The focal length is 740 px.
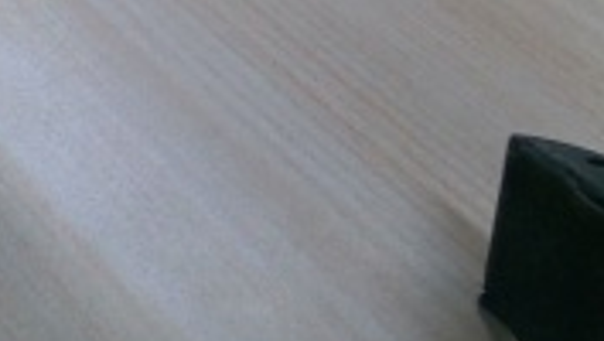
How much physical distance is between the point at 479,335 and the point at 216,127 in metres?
0.047

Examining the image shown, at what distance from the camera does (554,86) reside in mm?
130

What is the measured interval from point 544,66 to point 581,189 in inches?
2.09

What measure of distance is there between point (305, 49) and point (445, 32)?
0.079ft

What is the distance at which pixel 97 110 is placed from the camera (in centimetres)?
11.2

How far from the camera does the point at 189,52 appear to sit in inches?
4.71

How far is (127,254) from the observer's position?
0.339ft

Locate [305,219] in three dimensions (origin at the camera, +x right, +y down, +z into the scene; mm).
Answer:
(0, 7, 111)

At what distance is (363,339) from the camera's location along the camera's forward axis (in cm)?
10.5

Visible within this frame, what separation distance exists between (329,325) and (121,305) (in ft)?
0.093

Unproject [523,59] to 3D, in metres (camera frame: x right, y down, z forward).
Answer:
(0.035, -0.018, 0.131)

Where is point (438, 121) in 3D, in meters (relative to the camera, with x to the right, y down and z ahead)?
(0.020, -0.008, 0.123)

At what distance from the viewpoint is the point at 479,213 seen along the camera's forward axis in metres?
0.117

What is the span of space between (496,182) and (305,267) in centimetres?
3.3

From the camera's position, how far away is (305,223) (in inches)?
4.35

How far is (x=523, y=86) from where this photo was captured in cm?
12.8

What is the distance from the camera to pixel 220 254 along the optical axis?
0.348ft
